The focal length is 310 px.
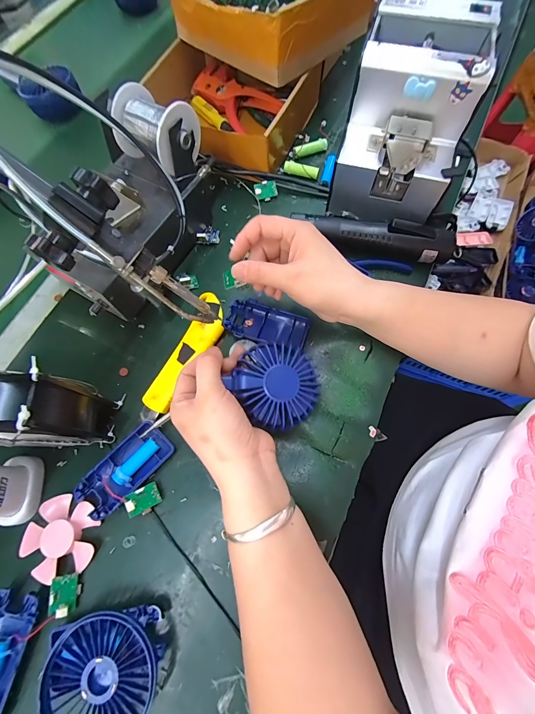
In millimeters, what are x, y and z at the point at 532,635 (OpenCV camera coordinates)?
(141, 149, 163)

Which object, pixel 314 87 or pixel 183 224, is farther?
pixel 314 87

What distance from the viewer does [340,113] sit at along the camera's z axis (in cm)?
47.5

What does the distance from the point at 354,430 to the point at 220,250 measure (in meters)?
0.28

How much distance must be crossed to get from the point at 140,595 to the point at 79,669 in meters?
0.06

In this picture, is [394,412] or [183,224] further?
[394,412]

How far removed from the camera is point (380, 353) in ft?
1.11

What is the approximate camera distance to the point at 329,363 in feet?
1.14

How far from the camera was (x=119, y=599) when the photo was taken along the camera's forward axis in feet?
0.92

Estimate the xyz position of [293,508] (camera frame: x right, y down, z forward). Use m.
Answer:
(0.022, 0.127, 0.255)

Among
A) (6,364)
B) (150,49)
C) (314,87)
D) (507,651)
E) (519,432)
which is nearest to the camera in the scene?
(507,651)

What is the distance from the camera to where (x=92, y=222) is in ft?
0.68

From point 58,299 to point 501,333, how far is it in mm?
507

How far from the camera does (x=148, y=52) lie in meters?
0.64

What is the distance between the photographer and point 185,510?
30.0cm

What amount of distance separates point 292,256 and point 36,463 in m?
0.33

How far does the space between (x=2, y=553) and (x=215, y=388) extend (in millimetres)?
274

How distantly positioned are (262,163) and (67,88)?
223 millimetres

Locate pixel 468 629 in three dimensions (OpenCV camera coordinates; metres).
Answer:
(0.117, 0.158, 0.178)

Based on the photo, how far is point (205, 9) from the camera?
1.176 ft

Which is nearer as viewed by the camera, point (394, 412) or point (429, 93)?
point (429, 93)

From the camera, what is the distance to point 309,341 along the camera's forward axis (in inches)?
13.96

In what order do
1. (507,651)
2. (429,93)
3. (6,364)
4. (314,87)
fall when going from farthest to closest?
(314,87) → (6,364) → (429,93) → (507,651)
